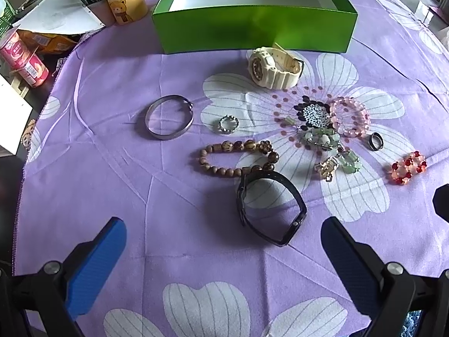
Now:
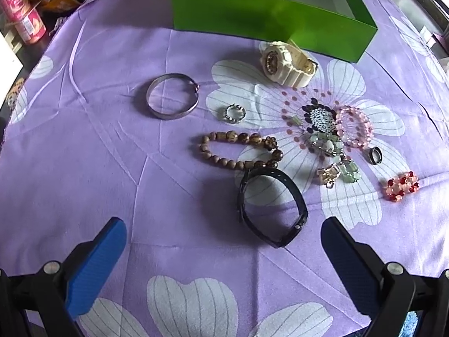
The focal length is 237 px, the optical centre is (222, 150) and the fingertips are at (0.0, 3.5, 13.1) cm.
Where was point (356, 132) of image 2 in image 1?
[352, 122]
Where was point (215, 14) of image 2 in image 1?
[200, 33]
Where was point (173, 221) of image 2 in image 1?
[181, 232]
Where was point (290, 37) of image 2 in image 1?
[275, 41]
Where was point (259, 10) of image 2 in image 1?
[241, 20]
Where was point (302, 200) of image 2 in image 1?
[300, 197]
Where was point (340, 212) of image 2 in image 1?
[344, 204]
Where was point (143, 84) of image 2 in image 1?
[142, 110]
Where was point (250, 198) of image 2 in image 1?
[251, 202]
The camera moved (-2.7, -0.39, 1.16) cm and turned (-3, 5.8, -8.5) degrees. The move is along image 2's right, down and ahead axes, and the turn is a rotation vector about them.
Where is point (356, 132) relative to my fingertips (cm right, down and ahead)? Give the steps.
Same point in image 1: (352, 122)
Lens distortion: large, but it mostly cancels out here
With the camera's turn undone = (352, 122) rotated by (3, -5.8, 8.5) degrees = (326, 128)
Parallax in x = 326 - 356 = -30 px
Pixels from centre = 326 - 222 = 104 px
Depth = (focal length * move right - pixels from centre * move ahead) / parallax = (237 * (-2.7) - 104 * 1.16) / (-30) = (-639.9 - 120.64) / (-30) = -760.54 / (-30) = 25.4 cm
Right of the camera ~ 16.2 cm
Down from the camera ~ -2.2 cm
From the fingertips = (right, down, depth) - fingertips = (16.2, -2.2, 25.4) - (0.0, 3.5, 13.1) = (16.2, -5.7, 12.3) cm
Between the fingers? no
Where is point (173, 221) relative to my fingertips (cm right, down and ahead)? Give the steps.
Same point in image 1: (181, 232)
Lens distortion: small
With the camera's turn undone = (181, 232) rotated by (3, -5.8, 8.5) degrees = (146, 211)
Parallax in x = 146 - 173 = -27 px
Pixels from centre = 146 - 222 = -76 px
Depth = (focal length * move right - pixels from centre * move ahead) / parallax = (237 * (-2.7) - (-76) * 1.16) / (-27) = (-639.9 - (-88.16)) / (-27) = -551.74 / (-27) = 20.4 cm
Right of the camera ~ -4.4 cm
Down from the camera ~ 6.4 cm
From the fingertips = (right, down, depth) - fingertips = (-4.4, 6.4, 20.4) - (0.0, 3.5, 13.1) = (-4.4, 2.9, 7.3) cm
Between the fingers? no
